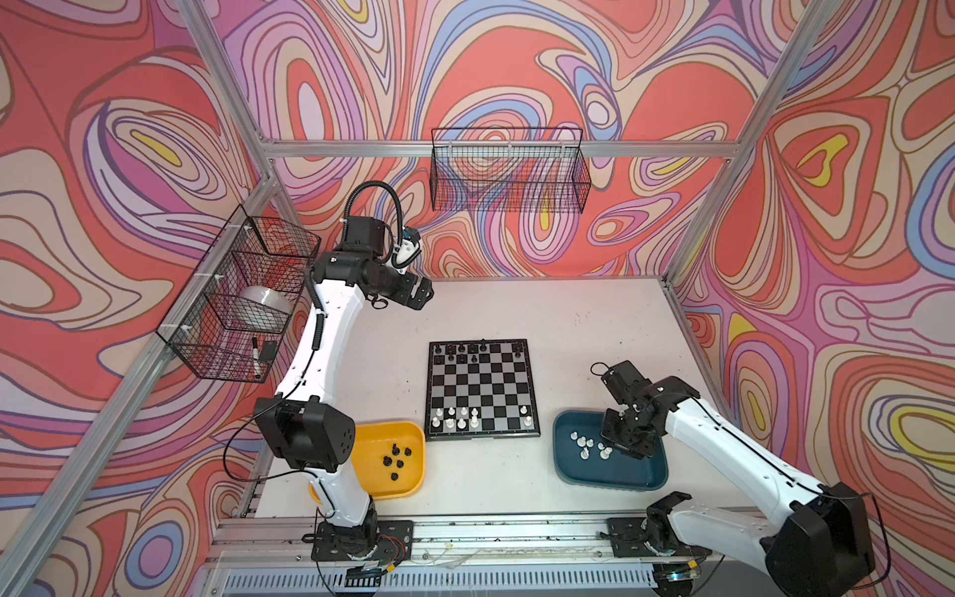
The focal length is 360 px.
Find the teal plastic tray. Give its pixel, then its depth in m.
(581, 460), 0.857 m
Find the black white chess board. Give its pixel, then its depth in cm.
(476, 389), 95.6 cm
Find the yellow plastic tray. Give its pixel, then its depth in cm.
(390, 457), 85.0 cm
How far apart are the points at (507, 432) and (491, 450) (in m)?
0.057
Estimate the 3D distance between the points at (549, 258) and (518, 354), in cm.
38.7
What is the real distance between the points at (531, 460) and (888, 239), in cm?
76.7
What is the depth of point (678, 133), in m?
0.926
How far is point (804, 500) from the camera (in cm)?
41.9
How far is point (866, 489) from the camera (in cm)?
63.9
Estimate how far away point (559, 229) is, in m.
1.141
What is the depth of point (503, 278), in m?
1.277
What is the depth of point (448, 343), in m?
1.029
